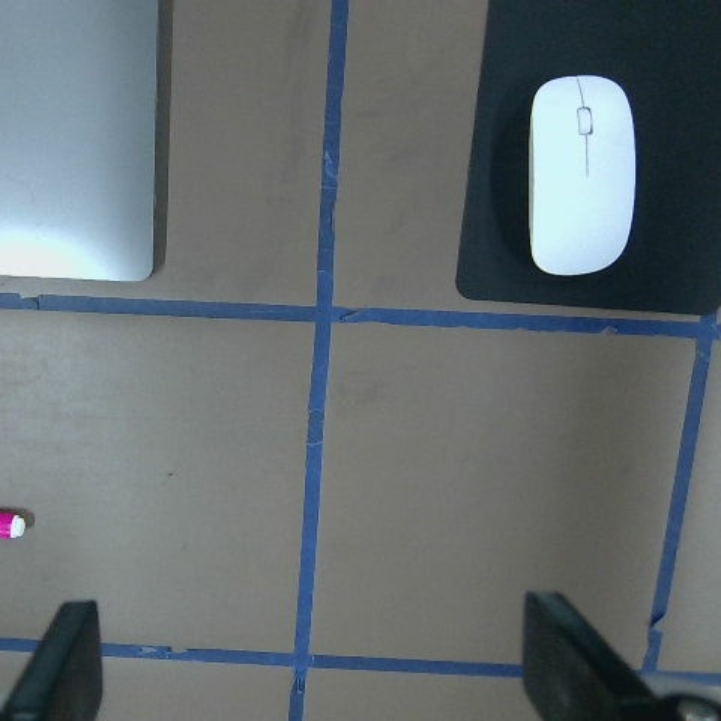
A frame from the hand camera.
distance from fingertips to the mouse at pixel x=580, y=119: 13.6 inches
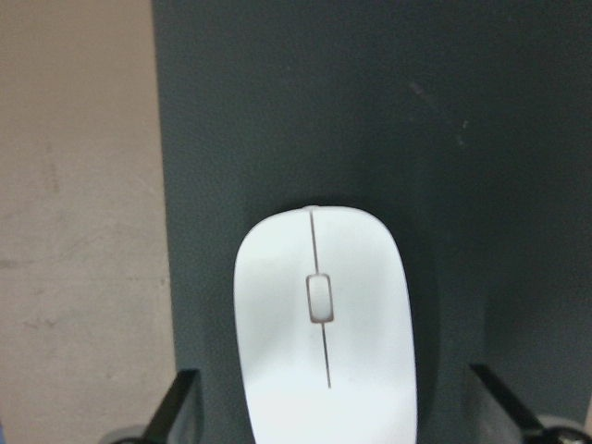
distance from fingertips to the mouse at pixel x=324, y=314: 1.5 inches
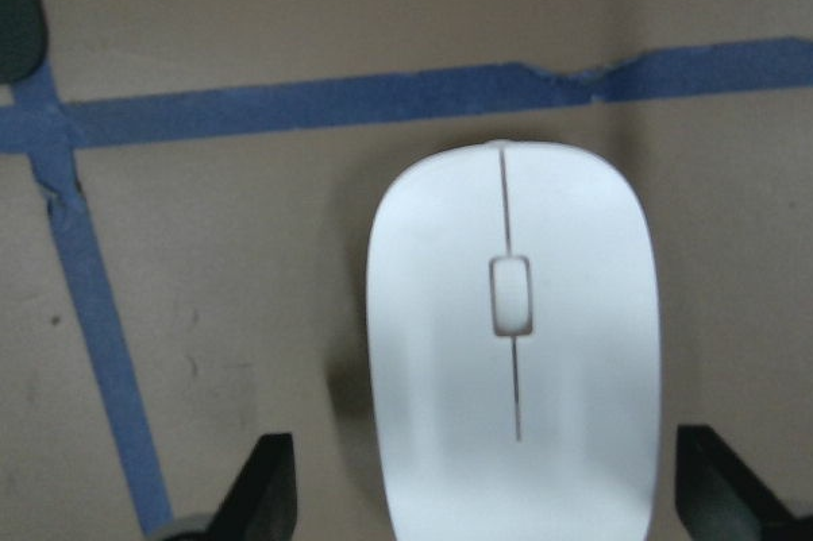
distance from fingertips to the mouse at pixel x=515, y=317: 2.2 inches
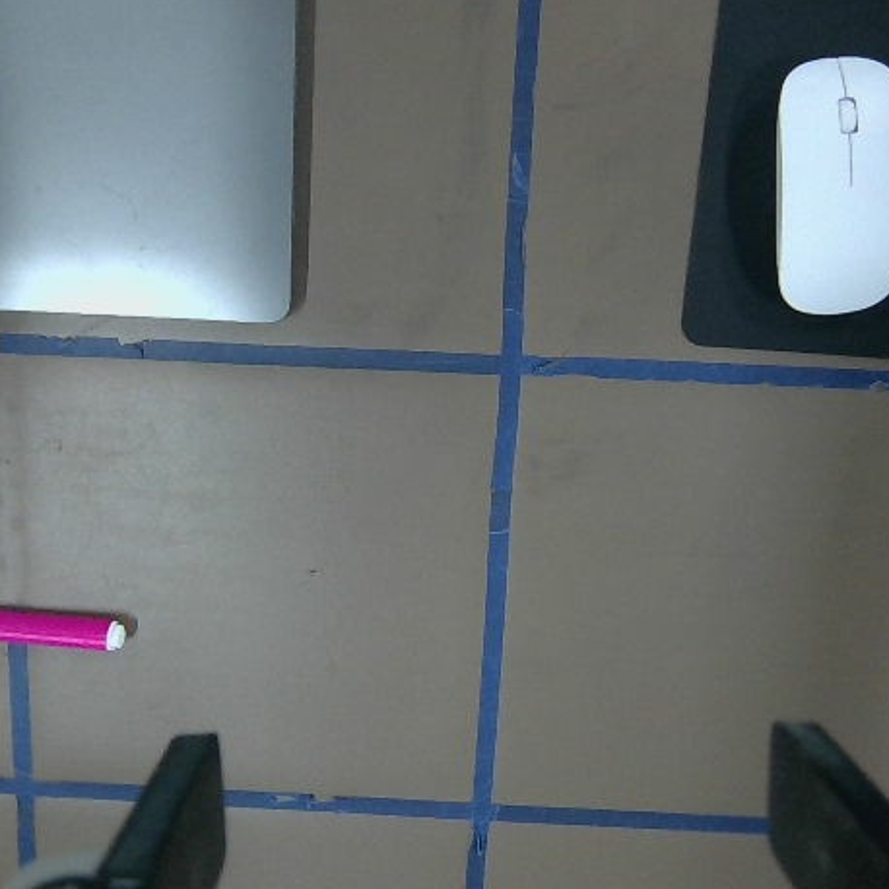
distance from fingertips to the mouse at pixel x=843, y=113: 13.6 inches
